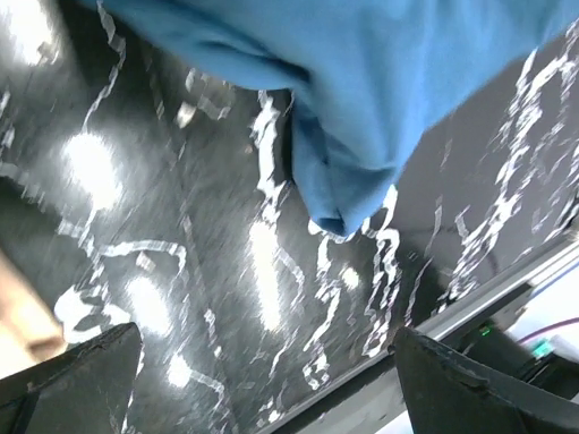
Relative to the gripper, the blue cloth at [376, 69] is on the right.
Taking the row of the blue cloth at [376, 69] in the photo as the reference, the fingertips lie below it.
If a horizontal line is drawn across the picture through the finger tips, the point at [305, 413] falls below it.
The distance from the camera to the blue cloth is 5.6 inches.
